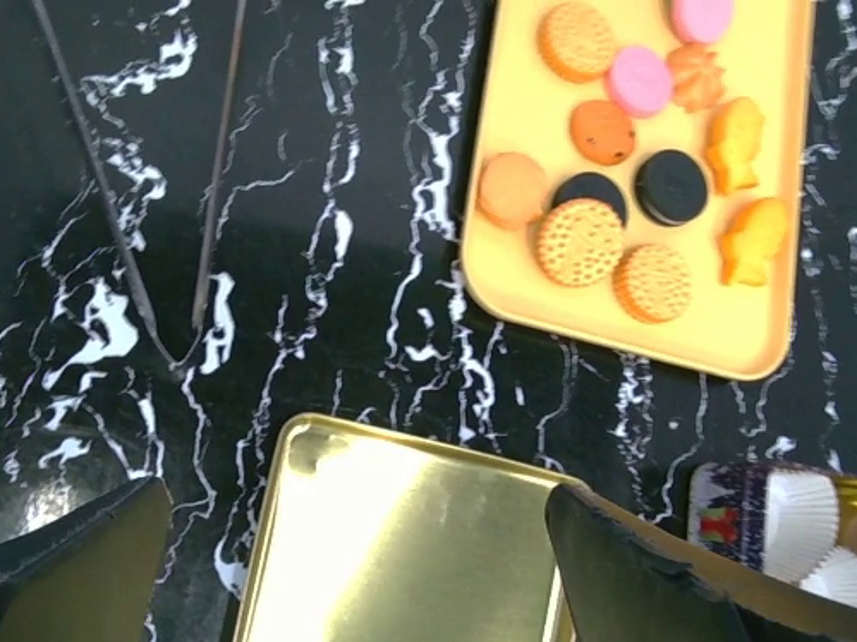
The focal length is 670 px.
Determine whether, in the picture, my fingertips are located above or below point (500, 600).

Above

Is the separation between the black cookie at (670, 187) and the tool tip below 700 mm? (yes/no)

Yes

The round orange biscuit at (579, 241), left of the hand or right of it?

Right

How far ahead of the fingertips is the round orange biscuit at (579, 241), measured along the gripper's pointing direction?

0.234 m

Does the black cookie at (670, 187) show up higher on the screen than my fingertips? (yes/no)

Yes

